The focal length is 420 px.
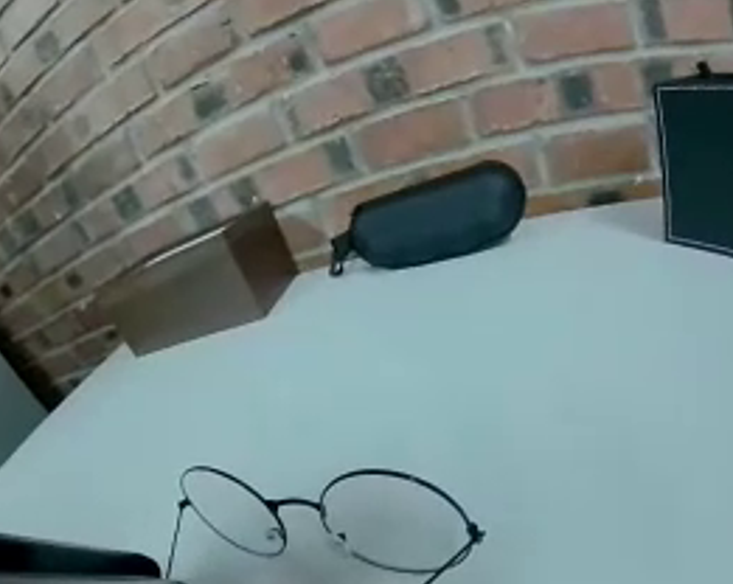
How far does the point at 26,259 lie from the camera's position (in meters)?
0.602

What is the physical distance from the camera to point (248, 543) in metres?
0.174

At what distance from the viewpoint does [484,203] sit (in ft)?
1.215

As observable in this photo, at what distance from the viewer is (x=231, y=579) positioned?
156mm

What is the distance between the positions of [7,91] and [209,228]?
1.190 ft

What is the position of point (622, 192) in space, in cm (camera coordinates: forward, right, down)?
(43.4, 26.7, -11.7)

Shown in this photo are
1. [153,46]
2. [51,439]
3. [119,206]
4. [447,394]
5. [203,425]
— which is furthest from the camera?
[119,206]

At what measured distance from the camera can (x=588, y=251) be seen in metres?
0.336

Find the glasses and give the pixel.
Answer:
[327, 515]

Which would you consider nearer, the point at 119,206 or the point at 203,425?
the point at 203,425

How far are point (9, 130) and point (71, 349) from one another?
0.385 m

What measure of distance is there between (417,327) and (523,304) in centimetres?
7.6

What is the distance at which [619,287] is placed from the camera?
273 mm

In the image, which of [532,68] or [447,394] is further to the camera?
[532,68]

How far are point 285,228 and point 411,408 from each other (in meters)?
0.346

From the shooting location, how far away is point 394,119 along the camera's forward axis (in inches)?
17.69

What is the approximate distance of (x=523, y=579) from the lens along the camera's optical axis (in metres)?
0.122

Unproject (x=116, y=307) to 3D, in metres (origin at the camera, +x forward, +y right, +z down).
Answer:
(0.451, -0.287, 0.005)
